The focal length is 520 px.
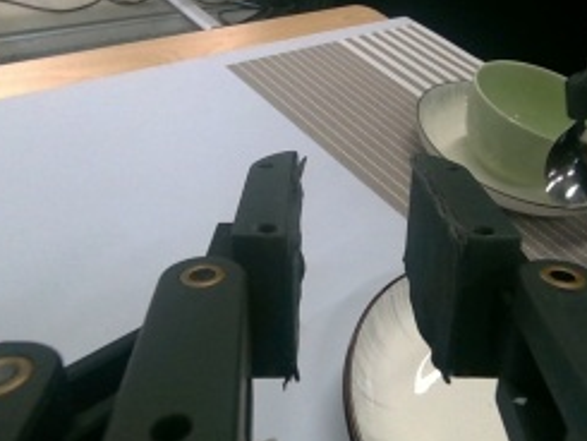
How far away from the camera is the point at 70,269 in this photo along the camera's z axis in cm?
30.4

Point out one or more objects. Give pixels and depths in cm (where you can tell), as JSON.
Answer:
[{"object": "green cup", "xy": [525, 116]}, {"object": "spoon", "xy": [571, 159], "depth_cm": 29.1}]

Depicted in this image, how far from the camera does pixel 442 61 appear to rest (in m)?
0.590

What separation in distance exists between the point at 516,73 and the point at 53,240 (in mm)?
390

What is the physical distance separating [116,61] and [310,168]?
0.789 feet

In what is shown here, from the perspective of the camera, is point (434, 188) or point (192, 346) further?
point (434, 188)

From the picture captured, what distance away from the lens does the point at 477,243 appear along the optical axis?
7.7cm

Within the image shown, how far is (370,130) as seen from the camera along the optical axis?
0.460 metres

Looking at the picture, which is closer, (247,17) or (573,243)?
(573,243)

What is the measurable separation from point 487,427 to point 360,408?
0.254ft

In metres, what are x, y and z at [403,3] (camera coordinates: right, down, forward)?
(0.351, -0.689, 1.603)

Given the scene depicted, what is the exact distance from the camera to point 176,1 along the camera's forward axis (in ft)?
6.551

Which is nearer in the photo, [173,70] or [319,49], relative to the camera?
[173,70]

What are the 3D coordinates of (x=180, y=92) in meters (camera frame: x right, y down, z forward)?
(-0.097, -0.112, 0.452)

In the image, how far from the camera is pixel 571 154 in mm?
292

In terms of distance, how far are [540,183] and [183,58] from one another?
1.185ft

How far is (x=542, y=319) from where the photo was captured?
6.5 centimetres

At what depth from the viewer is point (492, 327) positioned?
82 mm
